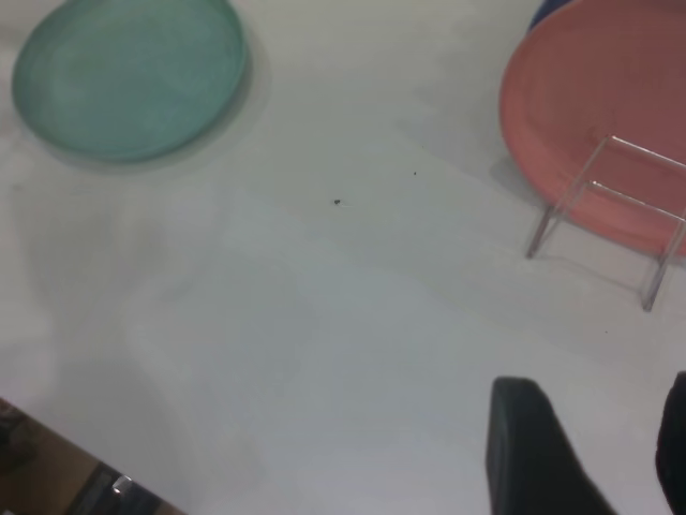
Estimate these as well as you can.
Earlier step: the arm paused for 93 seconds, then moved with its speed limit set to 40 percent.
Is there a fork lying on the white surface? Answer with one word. No
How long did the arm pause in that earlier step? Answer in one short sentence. The arm paused for 93 seconds.
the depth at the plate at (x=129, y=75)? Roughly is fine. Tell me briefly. 0.59m.
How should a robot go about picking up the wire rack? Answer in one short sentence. Grip one of its thin metal bars gently and lift it straight up so it doesn't bump the plate.
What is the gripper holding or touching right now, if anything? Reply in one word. Nothing
